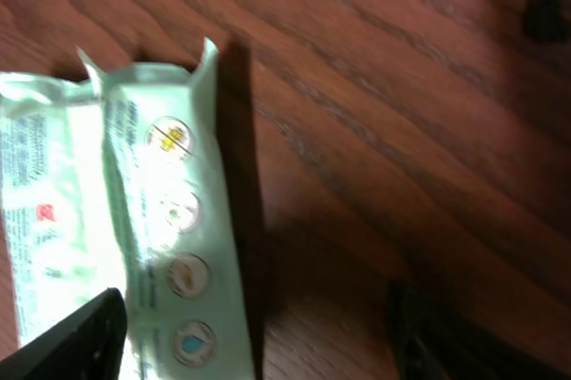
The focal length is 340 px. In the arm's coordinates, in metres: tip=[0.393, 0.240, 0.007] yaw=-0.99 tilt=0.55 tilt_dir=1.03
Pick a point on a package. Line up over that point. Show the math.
Package: at (116, 214)
Where the gripper would land: (250, 308)
Offset right in the picture ≈ -0.035 m
Offset up in the picture ≈ 0.027 m
Picture right, in the arm's axes = (cos(yaw), sin(yaw)) = (cos(-0.99), sin(-0.99)) = (0.549, -0.836)
Picture up, in the arm's axes = (-sin(yaw), cos(yaw)) = (0.836, 0.549)
Move = offset right × picture right + offset up × picture up = -0.035 × (0.549, -0.836) + 0.027 × (0.836, 0.549) = (0.003, 0.044) m
Goal = tip + move = (0.393, 0.240) + (0.003, 0.044) = (0.396, 0.284) m
Distance to move = √(0.003² + 0.044²) = 0.044 m
Already lined up (within 0.02 m)? 0.044 ≥ 0.02, so no
